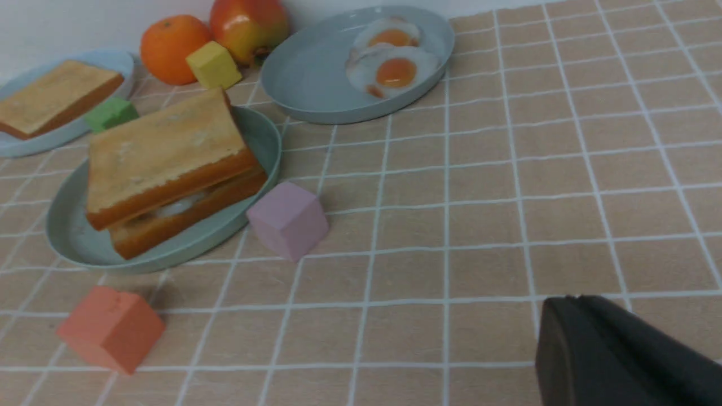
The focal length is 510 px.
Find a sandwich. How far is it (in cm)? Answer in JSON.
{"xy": [174, 167], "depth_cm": 36.3}
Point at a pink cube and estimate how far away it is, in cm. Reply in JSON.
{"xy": [286, 217], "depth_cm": 32.1}
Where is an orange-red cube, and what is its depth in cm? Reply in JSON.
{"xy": [111, 330], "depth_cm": 28.4}
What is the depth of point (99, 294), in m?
0.31
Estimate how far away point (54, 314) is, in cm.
35.2
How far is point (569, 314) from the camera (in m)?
0.09
